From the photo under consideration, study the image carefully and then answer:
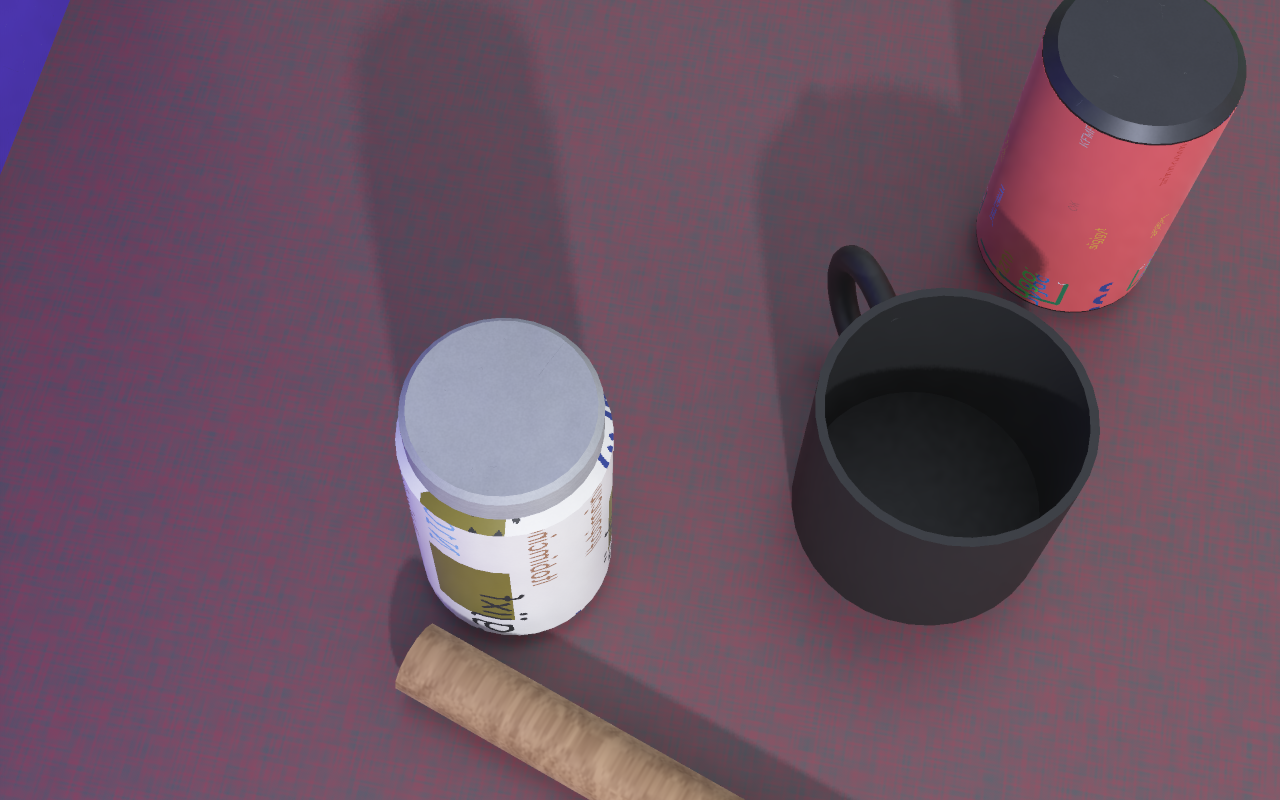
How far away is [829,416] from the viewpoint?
2.119 feet

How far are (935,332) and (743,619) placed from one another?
0.12 meters

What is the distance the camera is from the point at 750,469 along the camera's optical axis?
25.68 inches

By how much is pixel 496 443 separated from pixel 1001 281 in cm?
24.3

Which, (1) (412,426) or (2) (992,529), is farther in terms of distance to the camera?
(2) (992,529)

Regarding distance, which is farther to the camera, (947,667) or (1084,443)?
(947,667)

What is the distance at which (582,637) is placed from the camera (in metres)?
0.62

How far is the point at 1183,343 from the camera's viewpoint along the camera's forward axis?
2.224ft

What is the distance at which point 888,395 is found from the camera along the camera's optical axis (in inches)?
26.04

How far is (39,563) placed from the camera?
631 mm

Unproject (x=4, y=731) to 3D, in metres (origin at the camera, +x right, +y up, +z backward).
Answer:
(-0.212, -0.111, -0.606)

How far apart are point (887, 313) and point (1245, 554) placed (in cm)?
16.3

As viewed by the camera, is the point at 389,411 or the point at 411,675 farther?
the point at 389,411

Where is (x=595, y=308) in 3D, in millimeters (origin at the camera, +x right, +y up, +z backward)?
(-17, 34, -679)

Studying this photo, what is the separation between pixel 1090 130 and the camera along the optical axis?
579mm

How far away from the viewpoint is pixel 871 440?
2.145 feet

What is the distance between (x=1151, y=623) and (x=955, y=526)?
2.94 inches
